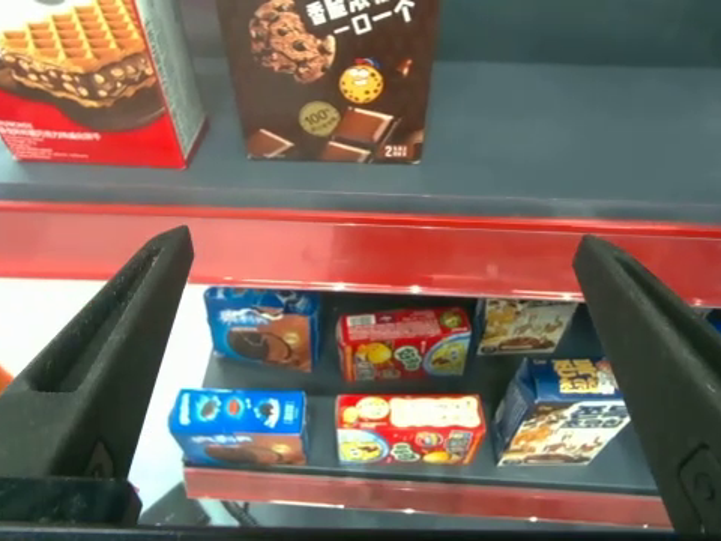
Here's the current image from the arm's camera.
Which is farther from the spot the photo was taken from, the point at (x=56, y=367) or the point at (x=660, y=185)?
the point at (x=660, y=185)
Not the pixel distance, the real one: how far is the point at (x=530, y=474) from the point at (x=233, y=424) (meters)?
approximately 0.301m
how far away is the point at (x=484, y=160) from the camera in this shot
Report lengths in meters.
approximately 0.244m
